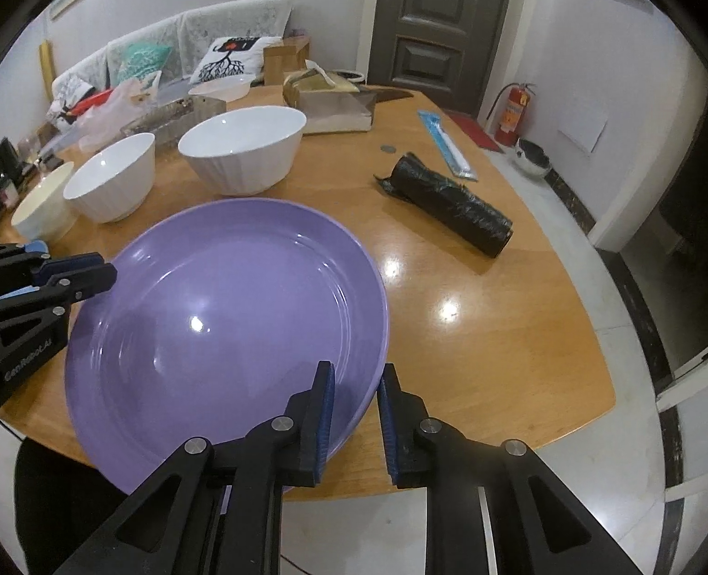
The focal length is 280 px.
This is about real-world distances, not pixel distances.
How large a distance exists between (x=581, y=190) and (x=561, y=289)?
58.54 inches

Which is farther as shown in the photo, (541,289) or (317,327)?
(541,289)

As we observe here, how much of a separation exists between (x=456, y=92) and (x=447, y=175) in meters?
2.022

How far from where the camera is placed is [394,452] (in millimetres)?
70

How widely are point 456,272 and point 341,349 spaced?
119mm

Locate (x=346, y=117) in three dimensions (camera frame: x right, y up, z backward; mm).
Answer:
(-9, 222, -322)

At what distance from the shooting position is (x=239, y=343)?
15.6 centimetres

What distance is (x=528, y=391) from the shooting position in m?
0.158

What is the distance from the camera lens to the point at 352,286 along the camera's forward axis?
0.160 meters

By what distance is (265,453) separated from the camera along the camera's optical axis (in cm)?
6.2

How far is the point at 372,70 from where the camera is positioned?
5.002 feet

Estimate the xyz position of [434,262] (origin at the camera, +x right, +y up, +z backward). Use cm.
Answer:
(6.4, 2.0, -21.7)

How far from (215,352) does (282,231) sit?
3.64 inches

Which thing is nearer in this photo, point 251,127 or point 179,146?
point 179,146

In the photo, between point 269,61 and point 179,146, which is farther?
point 269,61

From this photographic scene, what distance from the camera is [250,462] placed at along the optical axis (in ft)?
0.190

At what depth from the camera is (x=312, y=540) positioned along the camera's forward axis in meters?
0.423

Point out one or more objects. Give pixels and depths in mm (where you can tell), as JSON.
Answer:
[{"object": "blue packet", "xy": [448, 143], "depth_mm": 348}, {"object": "coin", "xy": [388, 147], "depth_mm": 327}, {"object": "wooden table", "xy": [489, 336], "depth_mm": 182}, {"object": "cream bowl", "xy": [43, 207]}, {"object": "large white bowl", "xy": [243, 147]}, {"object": "smaller white bowl", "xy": [112, 177]}]
